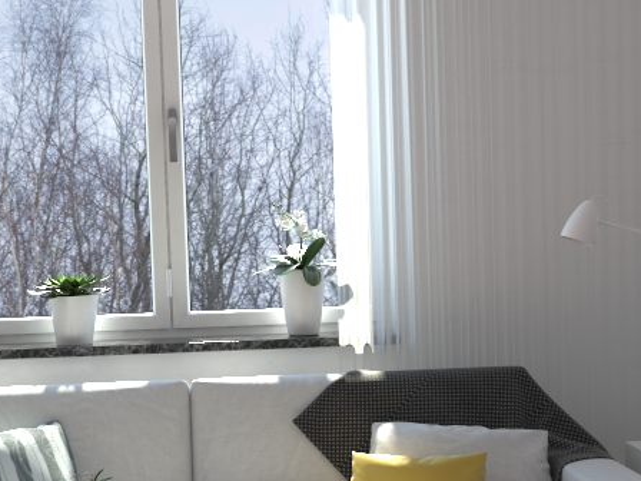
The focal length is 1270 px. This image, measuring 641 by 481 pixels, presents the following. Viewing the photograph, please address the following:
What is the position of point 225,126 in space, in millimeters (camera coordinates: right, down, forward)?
(-326, -388, 4397)

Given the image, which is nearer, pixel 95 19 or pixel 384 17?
pixel 384 17

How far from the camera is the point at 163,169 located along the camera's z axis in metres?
4.34

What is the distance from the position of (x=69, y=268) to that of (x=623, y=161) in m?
1.90

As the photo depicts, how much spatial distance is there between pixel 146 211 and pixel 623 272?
1.62 metres

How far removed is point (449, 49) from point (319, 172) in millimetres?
641

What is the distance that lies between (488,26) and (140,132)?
1.22m

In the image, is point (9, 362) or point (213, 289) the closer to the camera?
point (9, 362)

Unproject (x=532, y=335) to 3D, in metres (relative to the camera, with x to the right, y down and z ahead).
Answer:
(0.70, 0.31, 4.16)

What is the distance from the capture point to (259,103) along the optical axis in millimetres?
4404

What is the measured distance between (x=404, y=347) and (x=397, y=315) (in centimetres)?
11

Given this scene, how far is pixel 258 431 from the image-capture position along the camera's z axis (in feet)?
12.3

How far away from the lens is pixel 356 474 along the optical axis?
3478mm

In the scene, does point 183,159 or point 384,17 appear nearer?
point 384,17

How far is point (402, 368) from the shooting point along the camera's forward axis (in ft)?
13.5

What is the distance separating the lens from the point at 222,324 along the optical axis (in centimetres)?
436

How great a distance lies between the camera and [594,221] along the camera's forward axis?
3.71m

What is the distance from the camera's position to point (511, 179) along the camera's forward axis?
13.6 ft

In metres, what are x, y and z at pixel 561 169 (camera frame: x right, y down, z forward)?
(0.79, -0.23, 4.18)

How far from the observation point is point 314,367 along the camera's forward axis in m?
4.16

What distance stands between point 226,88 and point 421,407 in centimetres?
133
